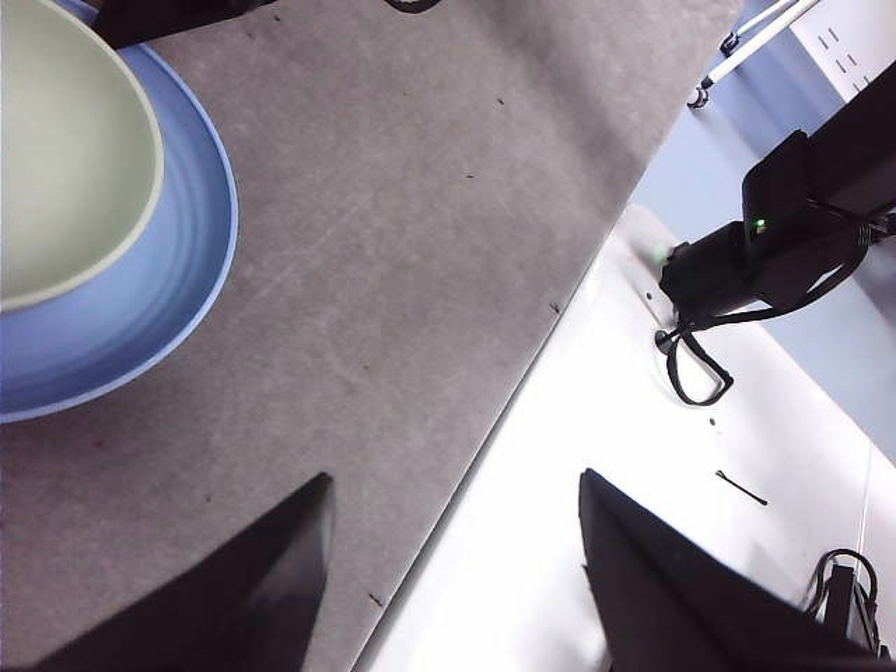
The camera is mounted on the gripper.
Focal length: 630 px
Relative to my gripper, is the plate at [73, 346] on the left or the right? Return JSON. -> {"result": "left"}
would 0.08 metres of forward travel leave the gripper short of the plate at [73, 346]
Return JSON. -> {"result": true}
